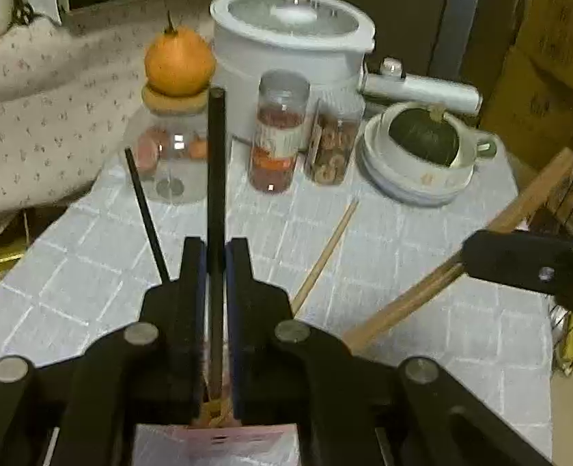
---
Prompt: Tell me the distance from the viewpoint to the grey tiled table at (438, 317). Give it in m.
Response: 0.445 metres

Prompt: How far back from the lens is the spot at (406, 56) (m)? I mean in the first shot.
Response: 0.810 metres

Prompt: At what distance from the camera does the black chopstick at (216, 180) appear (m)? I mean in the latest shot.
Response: 0.121 metres

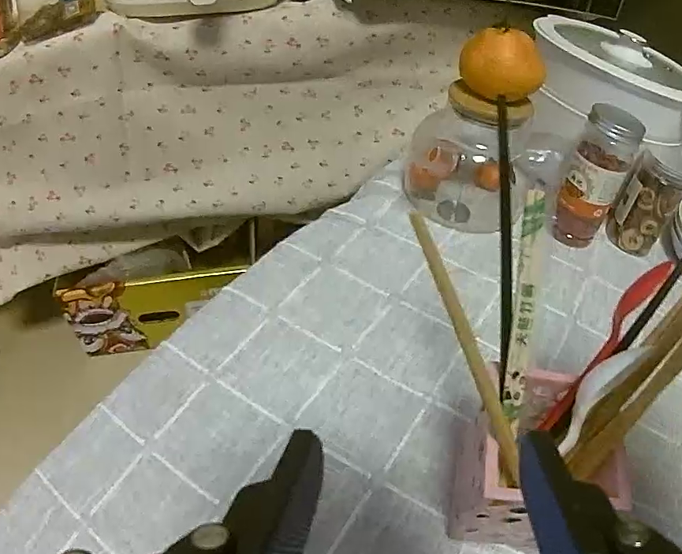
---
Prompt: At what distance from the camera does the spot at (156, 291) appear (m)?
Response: 0.585 metres

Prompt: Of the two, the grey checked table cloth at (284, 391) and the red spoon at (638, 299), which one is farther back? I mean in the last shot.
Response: the grey checked table cloth

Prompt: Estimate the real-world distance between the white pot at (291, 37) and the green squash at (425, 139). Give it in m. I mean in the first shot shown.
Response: 0.212 metres

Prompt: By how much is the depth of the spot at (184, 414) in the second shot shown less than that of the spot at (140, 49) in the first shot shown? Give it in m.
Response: 0.295 metres

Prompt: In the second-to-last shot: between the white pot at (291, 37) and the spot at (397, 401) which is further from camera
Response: the white pot at (291, 37)

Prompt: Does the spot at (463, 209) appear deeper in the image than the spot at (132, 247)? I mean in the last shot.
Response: no

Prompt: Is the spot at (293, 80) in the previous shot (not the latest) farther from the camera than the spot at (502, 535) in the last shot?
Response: yes

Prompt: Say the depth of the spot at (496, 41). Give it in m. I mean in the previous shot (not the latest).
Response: 0.884 metres

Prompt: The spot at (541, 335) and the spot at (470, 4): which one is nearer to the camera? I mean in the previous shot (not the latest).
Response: the spot at (541, 335)

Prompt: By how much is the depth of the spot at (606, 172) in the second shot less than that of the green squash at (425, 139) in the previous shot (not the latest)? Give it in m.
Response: 0.108 metres

